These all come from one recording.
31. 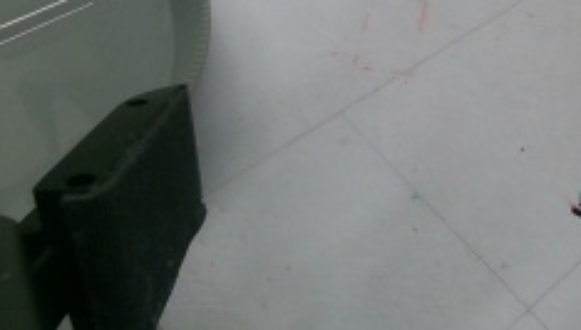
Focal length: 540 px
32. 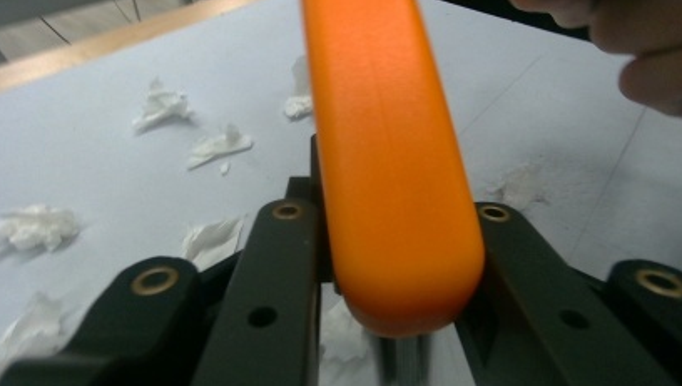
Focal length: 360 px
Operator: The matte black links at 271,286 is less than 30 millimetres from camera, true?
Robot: No.
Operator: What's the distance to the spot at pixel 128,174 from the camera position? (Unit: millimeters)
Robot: 226
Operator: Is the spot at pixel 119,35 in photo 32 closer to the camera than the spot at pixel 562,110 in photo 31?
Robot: No.
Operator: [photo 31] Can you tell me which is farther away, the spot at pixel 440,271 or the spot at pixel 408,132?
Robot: spot at pixel 408,132
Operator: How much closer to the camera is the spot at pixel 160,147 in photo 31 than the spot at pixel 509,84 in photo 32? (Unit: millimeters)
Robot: 202
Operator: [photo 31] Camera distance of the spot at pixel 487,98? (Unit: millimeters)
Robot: 196
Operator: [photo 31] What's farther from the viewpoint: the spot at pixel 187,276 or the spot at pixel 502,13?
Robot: spot at pixel 502,13
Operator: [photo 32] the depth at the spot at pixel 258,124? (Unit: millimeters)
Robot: 259
